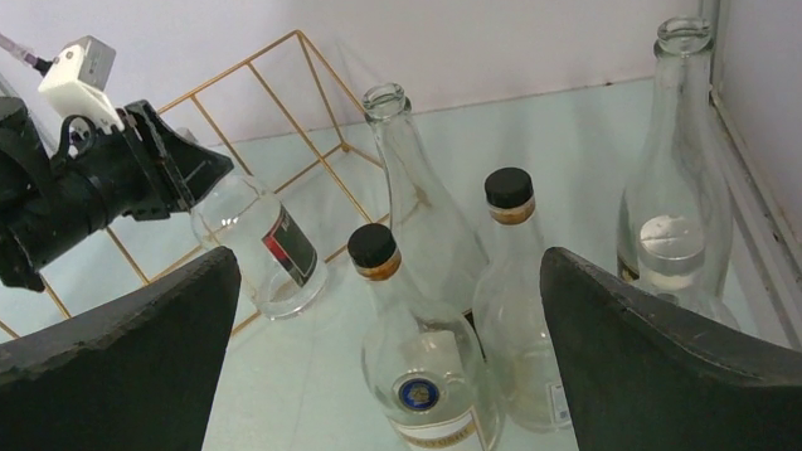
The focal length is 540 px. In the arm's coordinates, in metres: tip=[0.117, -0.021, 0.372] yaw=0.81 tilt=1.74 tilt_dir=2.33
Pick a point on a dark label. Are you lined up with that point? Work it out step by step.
Dark label: pixel (288, 246)
Going straight down, the gripper lands: below the image
Gap right in the image ≈ -0.187 m
Gap up in the image ≈ 0.295 m
Image right, in the arm's axes = (cos(yaw), sin(yaw)) = (cos(0.81), sin(0.81)) = (0.689, 0.724)
Image up, in the arm's axes = (-sin(yaw), cos(yaw)) = (-0.724, 0.689)
Move = gap right × image right + gap up × image up = -0.187 × (0.689, 0.724) + 0.295 × (-0.724, 0.689) = (-0.342, 0.068) m
Target = tip + move = (0.117, -0.021) + (-0.342, 0.068) = (-0.225, 0.047) m
Distance to move = √((-0.342)² + 0.068²) = 0.349 m
Lined up (within 0.02 m)? 0.349 ≥ 0.02, so no
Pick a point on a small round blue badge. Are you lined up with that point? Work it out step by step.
Small round blue badge: pixel (418, 393)
Going straight down, the gripper lands: below the image
Gap right in the image ≈ -0.047 m
Gap up in the image ≈ 0.090 m
Image right, in the arm's axes = (cos(yaw), sin(yaw)) = (cos(0.81), sin(0.81)) = (0.689, 0.724)
Image up, in the arm's axes = (-sin(yaw), cos(yaw)) = (-0.724, 0.689)
Move = gap right × image right + gap up × image up = -0.047 × (0.689, 0.724) + 0.090 × (-0.724, 0.689) = (-0.098, 0.028) m
Target = tip + move = (0.117, -0.021) + (-0.098, 0.028) = (0.019, 0.007) m
Distance to move = √((-0.098)² + 0.028²) = 0.102 m
Lined up (within 0.02 m)? 0.102 ≥ 0.02, so no
